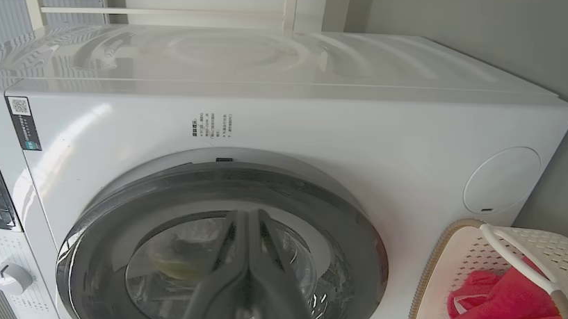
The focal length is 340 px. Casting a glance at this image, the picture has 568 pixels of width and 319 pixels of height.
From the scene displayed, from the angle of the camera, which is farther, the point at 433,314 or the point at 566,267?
the point at 433,314

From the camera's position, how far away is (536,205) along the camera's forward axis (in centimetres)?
49.3

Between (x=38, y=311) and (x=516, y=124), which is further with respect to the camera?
(x=38, y=311)

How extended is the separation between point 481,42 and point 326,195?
15.84 inches

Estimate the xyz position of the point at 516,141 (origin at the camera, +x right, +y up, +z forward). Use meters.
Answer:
(0.269, 0.021, 0.428)

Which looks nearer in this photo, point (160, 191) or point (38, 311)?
point (160, 191)

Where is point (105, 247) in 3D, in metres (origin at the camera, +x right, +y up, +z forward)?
(-0.222, -0.110, 0.397)

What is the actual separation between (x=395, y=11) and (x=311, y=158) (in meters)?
0.595

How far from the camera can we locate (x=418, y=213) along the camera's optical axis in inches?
18.69

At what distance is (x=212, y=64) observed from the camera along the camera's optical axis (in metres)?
0.458

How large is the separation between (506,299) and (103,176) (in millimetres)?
498

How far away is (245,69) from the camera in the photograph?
44.9 cm

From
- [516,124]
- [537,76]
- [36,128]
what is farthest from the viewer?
[537,76]

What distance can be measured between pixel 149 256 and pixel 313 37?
1.589 feet

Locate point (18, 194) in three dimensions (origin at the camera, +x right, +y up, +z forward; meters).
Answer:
(-0.338, -0.045, 0.389)

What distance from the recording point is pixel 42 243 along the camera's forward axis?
43.4cm

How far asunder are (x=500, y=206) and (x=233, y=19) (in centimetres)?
84.2

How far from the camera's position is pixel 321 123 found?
14.95 inches

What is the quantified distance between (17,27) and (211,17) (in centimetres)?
57.3

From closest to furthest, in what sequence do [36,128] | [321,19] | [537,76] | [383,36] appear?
[36,128] → [537,76] → [383,36] → [321,19]

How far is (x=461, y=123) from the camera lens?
1.323ft

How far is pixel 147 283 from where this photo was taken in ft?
1.634

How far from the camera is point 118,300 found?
0.469 metres
